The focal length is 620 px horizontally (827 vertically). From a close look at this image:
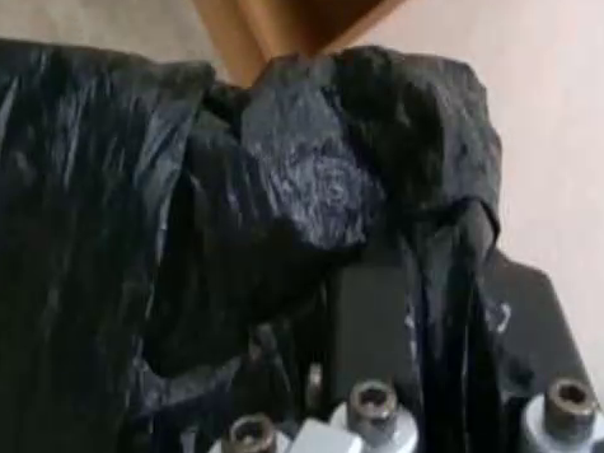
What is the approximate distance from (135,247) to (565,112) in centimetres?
108.5

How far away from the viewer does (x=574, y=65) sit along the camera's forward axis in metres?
1.058

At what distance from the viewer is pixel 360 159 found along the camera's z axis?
0.138 meters

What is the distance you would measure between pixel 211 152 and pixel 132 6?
2.023 feet

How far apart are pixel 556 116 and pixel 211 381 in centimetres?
108.1

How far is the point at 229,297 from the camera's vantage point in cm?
13.2

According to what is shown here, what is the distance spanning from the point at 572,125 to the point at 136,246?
1094 mm

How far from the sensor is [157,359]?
13.3 cm

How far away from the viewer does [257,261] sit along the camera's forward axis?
13.0 cm

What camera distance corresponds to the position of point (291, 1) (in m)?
0.932

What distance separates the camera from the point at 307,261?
129 mm

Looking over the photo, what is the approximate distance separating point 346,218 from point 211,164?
0.029m

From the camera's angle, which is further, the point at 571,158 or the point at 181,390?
the point at 571,158

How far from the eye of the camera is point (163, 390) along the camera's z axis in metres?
0.131

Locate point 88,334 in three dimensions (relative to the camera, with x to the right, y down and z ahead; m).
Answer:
(-0.044, 0.017, 0.136)

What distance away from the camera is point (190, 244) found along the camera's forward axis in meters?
0.134

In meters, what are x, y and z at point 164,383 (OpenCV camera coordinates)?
(-0.028, 0.024, 0.132)

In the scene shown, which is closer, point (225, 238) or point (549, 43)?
point (225, 238)

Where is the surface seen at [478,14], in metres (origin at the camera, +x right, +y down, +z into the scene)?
(0.309, -0.277, 1.070)

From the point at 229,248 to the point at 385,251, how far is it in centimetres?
3.2

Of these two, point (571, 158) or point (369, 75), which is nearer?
point (369, 75)
